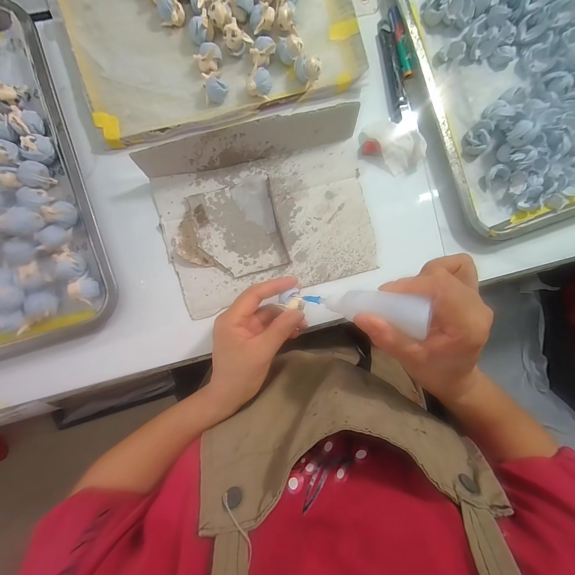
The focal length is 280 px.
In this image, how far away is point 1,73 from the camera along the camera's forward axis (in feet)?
1.000

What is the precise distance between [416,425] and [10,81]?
1.777 ft

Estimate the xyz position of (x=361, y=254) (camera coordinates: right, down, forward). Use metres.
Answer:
(0.088, -0.039, 0.331)

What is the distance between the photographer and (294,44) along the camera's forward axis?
297mm

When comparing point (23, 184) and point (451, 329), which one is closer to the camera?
point (451, 329)

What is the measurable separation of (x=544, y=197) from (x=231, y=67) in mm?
393

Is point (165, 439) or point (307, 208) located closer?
point (165, 439)

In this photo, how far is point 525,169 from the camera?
1.059 feet

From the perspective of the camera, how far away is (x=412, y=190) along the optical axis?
338mm

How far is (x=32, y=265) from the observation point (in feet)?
0.939

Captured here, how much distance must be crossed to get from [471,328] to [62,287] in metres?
0.379

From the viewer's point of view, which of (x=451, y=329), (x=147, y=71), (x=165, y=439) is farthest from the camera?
(x=147, y=71)

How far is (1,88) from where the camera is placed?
0.280 metres

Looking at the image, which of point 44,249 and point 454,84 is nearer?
point 44,249

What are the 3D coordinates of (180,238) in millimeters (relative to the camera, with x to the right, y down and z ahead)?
(-121, -55, 313)

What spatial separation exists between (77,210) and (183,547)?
315 millimetres

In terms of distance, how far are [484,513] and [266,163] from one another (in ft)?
1.168

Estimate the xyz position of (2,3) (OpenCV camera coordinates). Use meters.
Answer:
(-0.292, -0.291, 0.284)

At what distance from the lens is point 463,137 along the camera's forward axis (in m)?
0.329

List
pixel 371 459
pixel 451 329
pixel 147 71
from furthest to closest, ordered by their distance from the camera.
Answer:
pixel 147 71 > pixel 371 459 > pixel 451 329

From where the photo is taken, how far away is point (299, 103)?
0.319m

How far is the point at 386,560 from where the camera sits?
0.568 feet

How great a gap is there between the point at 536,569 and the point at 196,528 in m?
0.203
